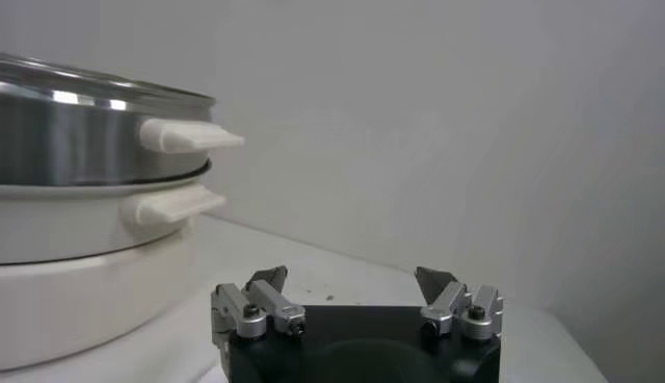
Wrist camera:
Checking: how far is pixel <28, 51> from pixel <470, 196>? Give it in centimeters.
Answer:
88.9 cm.
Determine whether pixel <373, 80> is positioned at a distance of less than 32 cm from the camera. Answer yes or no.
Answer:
No.
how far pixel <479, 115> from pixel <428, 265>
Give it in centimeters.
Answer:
24.9 cm.
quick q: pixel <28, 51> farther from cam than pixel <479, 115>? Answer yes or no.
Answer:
Yes.
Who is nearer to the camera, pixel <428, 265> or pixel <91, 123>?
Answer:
Pixel <91, 123>.
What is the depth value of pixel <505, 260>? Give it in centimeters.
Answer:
53.7 cm.
